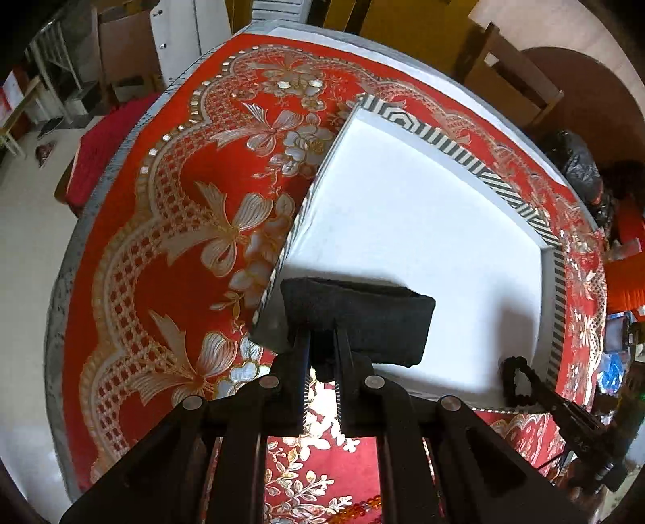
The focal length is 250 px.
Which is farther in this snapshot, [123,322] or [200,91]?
[200,91]

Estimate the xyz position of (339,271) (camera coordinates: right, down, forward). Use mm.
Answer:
(12, 1, 176)

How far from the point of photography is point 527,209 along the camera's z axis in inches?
8.59

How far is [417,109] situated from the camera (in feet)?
0.846

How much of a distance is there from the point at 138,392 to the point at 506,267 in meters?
0.363

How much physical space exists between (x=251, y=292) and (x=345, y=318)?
67 mm

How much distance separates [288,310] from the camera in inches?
5.15

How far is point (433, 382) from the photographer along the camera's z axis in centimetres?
17.2

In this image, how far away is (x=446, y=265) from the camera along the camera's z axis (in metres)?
0.200

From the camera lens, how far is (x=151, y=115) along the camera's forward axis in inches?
6.78

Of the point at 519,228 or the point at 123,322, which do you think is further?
the point at 519,228

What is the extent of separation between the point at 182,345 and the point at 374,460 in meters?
0.167

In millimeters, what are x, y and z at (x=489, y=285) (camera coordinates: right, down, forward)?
(168, 15, 209)

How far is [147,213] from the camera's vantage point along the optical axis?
0.505 feet

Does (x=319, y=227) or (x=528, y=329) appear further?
(x=528, y=329)

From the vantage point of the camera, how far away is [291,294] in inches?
5.24

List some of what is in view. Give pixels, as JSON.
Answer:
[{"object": "black band", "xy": [359, 319]}]

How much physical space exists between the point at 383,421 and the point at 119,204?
22.8 centimetres
